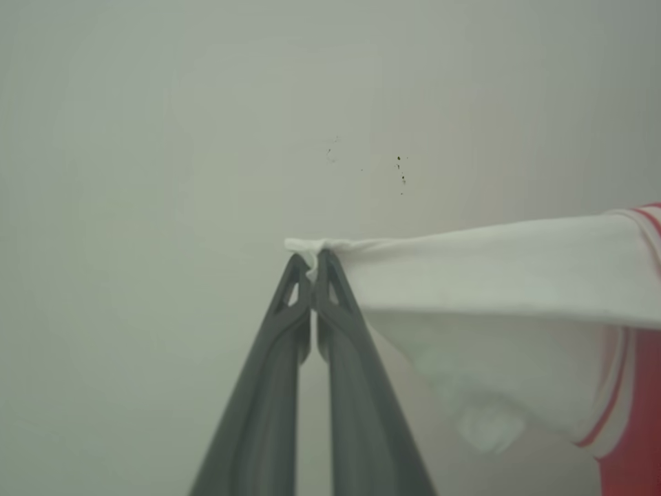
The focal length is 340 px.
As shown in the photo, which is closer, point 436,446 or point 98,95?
point 98,95

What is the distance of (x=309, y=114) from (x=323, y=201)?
0.370ft

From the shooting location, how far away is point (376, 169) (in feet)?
1.412

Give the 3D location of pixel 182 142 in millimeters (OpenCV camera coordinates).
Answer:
(-186, -132, 410)

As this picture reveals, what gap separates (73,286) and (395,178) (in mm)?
432

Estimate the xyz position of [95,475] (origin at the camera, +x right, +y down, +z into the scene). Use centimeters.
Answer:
(-31.0, 30.2, 42.7)

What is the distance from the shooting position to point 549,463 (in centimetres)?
47.6

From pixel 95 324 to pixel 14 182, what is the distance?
20.5 centimetres

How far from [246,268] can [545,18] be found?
1.717ft

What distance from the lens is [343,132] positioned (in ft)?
1.394

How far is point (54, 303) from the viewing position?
40.9cm

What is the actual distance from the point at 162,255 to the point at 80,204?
0.397ft

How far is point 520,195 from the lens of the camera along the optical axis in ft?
1.462

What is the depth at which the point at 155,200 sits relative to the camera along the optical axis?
0.411m

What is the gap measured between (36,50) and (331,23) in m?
0.373

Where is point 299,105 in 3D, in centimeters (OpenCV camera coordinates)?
(-4.0, -18.2, 41.9)

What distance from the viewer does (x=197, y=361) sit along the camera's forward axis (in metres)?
0.426

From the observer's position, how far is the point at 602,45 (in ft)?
1.455

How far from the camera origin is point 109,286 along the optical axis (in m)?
0.413
